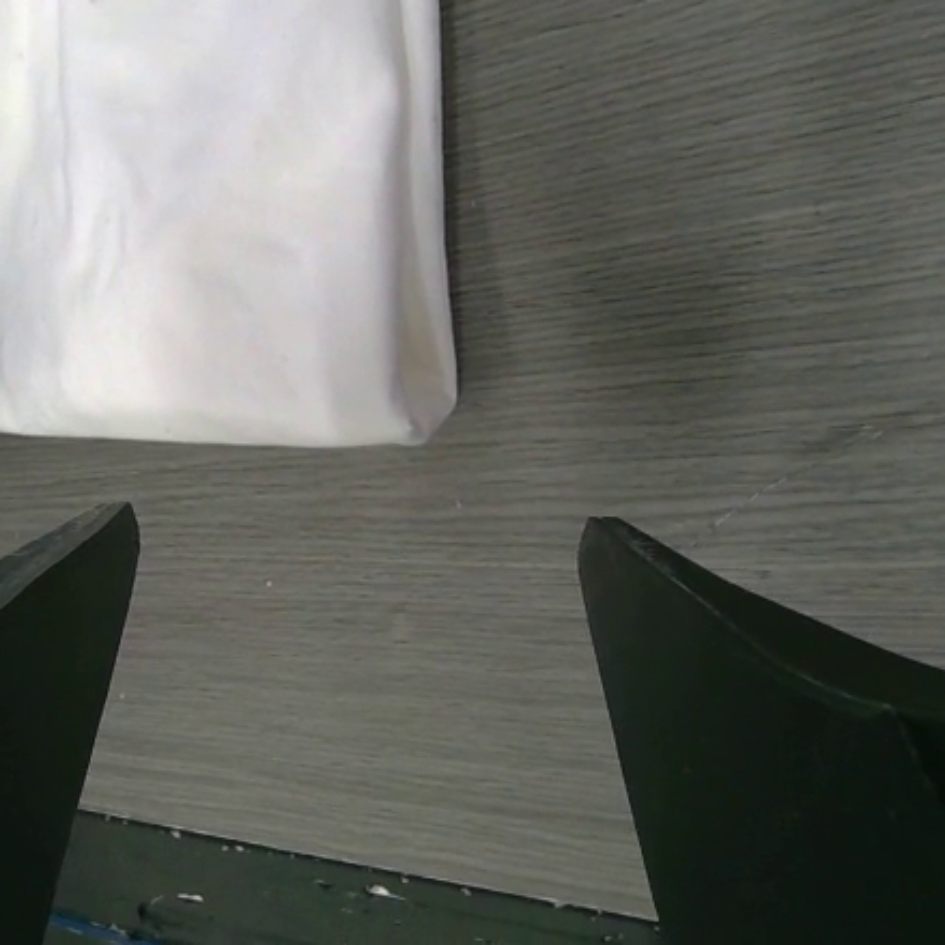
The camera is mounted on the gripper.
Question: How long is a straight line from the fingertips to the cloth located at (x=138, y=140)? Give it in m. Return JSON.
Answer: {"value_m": 0.133}

